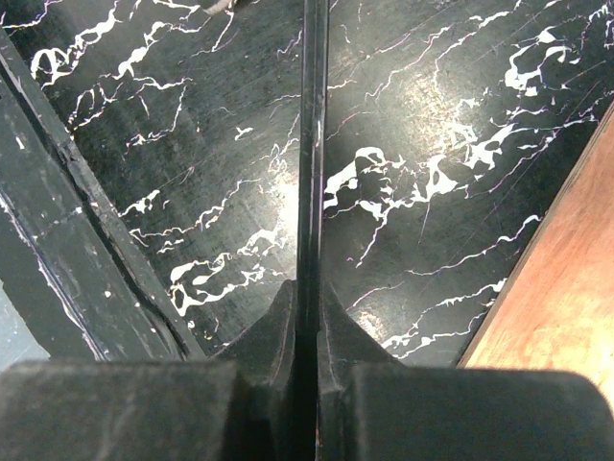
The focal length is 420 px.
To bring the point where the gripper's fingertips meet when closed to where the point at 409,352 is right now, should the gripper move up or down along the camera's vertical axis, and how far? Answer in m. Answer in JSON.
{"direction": "down", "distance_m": 0.078}

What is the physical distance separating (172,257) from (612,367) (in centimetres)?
34.4

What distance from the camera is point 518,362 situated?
0.30 meters

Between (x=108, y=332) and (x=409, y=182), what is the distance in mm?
298

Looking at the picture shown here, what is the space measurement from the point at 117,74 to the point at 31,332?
25.8cm

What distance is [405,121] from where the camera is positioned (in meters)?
0.29

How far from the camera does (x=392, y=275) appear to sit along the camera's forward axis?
0.32 m

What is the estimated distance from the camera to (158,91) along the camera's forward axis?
12.77 inches

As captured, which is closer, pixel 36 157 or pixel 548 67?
pixel 548 67

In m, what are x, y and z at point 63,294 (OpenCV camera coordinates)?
(-0.223, 0.059, 0.381)

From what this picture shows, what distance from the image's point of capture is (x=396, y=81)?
0.29 m

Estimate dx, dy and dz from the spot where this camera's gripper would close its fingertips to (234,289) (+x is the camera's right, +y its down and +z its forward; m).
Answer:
(-0.054, 0.030, 0.198)

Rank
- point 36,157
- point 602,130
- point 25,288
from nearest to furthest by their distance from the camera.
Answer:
point 602,130 < point 36,157 < point 25,288

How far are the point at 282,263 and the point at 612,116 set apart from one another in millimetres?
245

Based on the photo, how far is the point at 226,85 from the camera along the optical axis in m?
0.31

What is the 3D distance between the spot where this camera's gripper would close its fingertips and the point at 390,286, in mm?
187

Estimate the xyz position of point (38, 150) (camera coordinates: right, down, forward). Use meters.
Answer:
(-0.231, -0.069, 0.359)

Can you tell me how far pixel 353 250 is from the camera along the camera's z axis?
12.59 inches

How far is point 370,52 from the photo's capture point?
289 mm

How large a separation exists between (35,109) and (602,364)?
48.7 cm

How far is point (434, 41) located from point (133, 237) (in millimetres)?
279

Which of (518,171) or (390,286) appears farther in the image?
(390,286)

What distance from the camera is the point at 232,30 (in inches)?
11.97

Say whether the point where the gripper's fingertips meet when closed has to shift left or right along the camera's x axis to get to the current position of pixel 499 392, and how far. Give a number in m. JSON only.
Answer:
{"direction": "right", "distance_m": 0.022}

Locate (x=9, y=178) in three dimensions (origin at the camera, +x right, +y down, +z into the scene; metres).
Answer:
(-0.264, -0.046, 0.368)

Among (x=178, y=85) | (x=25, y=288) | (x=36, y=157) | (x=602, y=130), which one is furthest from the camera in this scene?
(x=25, y=288)
